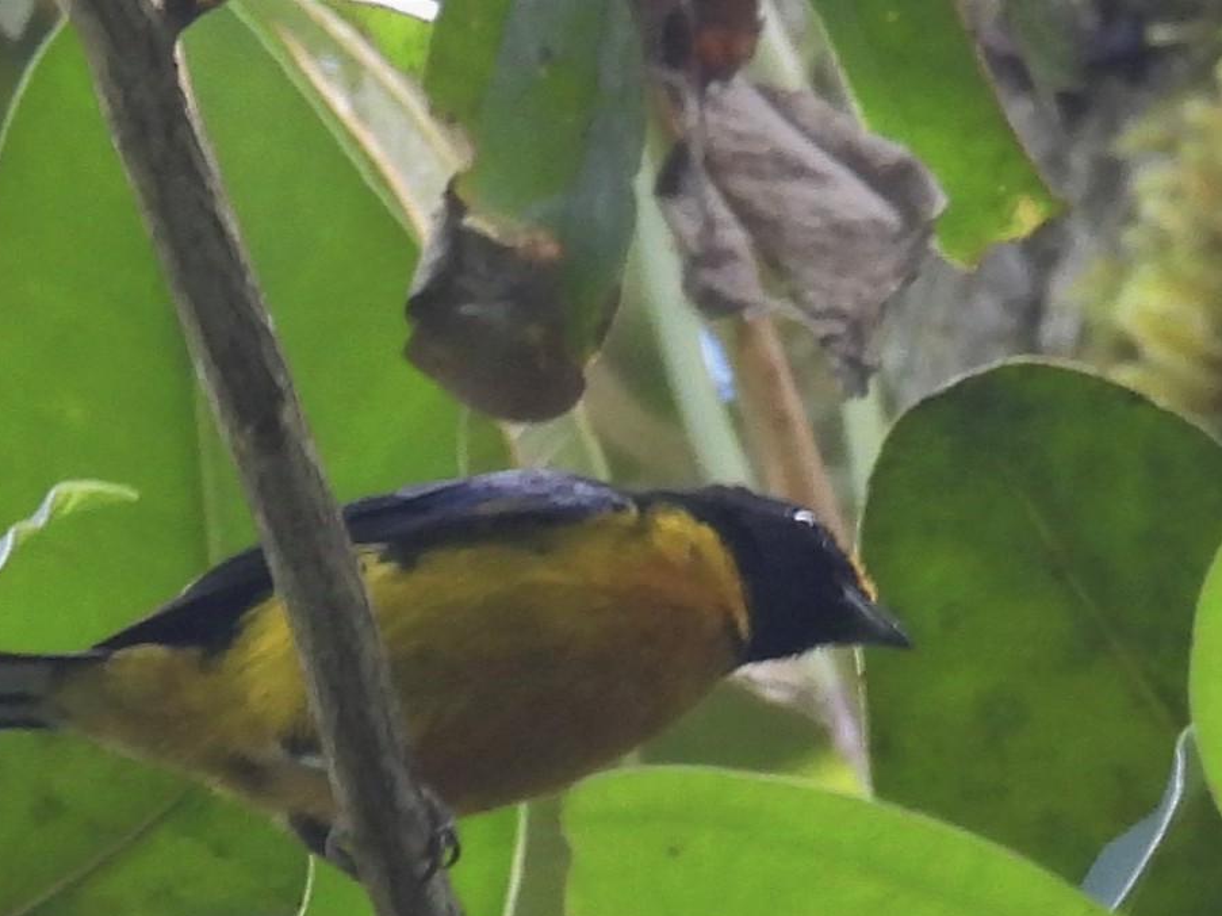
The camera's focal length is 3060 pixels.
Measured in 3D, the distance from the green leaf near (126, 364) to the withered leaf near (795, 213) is 8 cm.
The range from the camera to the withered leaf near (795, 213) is 32 cm.
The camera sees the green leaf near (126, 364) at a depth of 35 cm.
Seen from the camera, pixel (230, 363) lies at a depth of 25 cm.
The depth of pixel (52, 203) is 35 cm.
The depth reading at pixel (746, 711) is 41 cm.
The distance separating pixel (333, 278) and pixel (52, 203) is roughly 3 cm.
